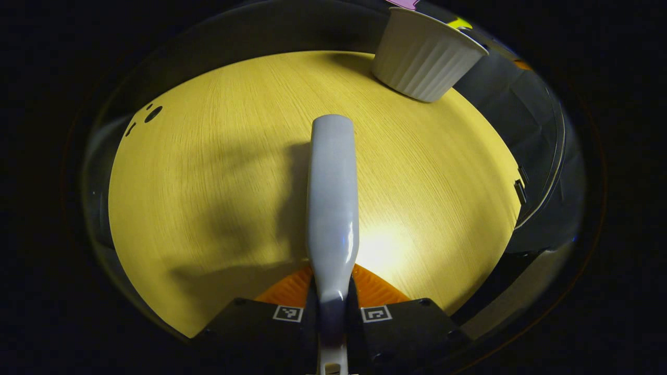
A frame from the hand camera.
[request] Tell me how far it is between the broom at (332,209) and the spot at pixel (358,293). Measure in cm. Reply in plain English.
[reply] The 3D distance between the broom at (332,209) and the spot at pixel (358,293) comes to 5.8 centimeters.
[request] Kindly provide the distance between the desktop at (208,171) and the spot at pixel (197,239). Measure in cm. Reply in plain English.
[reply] distance from the desktop at (208,171) to the spot at pixel (197,239) is roughly 7.6 centimeters
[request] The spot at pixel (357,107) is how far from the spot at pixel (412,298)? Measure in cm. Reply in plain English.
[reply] Measured point to point, the spot at pixel (412,298) and the spot at pixel (357,107) are 26.4 centimeters apart.
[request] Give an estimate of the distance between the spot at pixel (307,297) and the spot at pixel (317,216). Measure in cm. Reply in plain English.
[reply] The real-world distance between the spot at pixel (307,297) and the spot at pixel (317,216) is approximately 5.3 centimeters.
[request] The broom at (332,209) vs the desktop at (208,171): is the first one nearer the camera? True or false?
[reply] true
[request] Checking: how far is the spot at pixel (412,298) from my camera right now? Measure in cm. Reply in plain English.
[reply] The distance between the lens and the spot at pixel (412,298) is 12.4 centimeters.
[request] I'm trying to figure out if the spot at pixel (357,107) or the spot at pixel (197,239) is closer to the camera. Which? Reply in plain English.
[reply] Comparing the spot at pixel (357,107) with the spot at pixel (197,239), the nearer to the camera is the spot at pixel (197,239).
